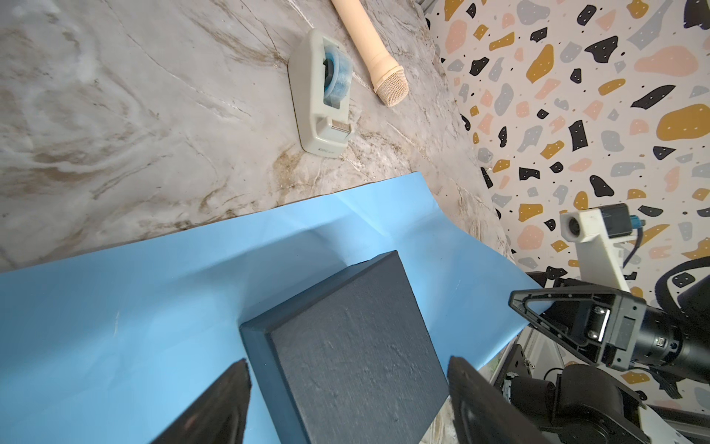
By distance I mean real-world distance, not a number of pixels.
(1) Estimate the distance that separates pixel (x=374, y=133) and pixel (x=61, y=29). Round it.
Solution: roughly 31cm
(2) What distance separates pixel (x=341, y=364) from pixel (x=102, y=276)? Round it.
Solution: roughly 16cm
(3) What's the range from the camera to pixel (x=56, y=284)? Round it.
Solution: roughly 15cm
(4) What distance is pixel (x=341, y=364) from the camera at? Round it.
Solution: roughly 16cm
